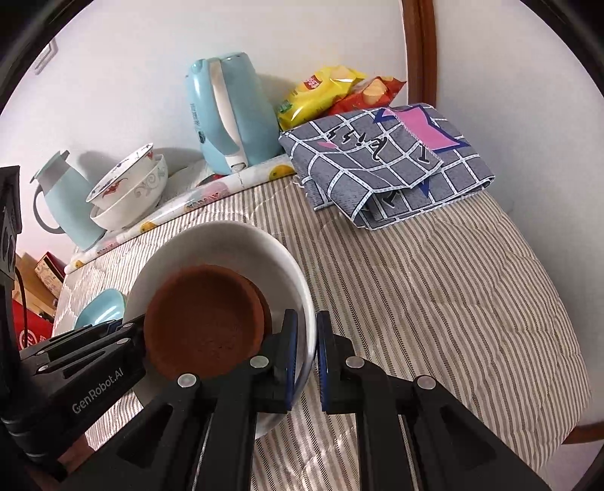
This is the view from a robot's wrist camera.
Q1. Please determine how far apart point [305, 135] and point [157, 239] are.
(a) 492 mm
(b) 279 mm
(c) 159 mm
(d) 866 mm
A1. (b)

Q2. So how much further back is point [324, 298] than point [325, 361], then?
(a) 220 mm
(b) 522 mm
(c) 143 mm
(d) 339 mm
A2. (c)

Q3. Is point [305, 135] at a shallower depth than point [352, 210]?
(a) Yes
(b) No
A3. (b)

